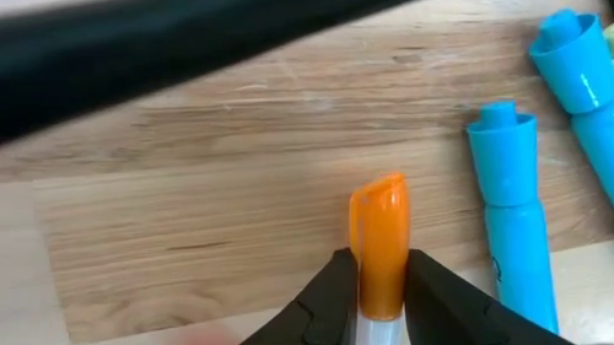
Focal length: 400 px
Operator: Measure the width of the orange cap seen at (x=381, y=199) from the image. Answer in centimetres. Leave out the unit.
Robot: 1.5
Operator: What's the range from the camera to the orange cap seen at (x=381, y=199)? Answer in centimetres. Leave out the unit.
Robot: 9.5
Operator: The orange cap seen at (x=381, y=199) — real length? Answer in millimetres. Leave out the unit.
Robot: 36
